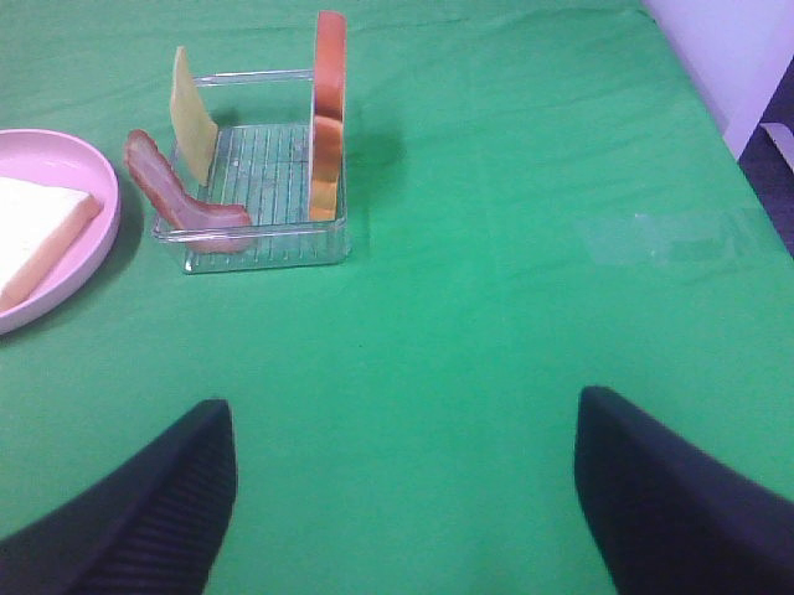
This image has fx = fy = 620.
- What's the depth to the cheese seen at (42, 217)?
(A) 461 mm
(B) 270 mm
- (A)
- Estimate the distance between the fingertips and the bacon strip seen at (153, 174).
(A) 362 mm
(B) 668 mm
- (A)
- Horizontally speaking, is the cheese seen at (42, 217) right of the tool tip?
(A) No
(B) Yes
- (A)
